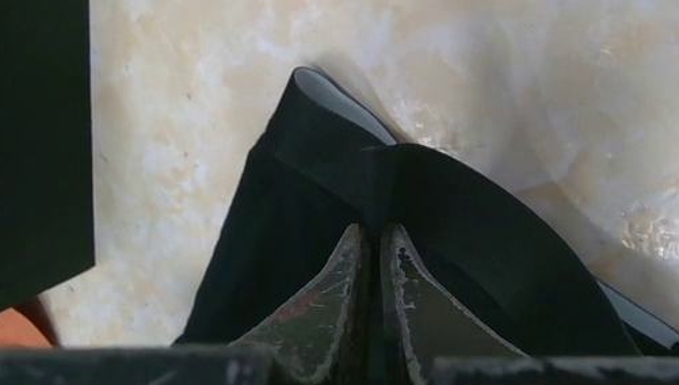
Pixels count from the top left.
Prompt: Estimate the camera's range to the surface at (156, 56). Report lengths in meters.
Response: Somewhere near 0.265 meters.

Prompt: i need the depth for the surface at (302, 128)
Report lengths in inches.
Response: That's 8.5 inches.

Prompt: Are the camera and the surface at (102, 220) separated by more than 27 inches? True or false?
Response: False

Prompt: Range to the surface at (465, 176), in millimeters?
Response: About 182 millimeters from the camera.

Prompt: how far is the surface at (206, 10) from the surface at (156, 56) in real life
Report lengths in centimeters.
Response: Roughly 4.1 centimeters in a straight line.

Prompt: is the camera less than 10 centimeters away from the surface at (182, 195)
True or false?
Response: False

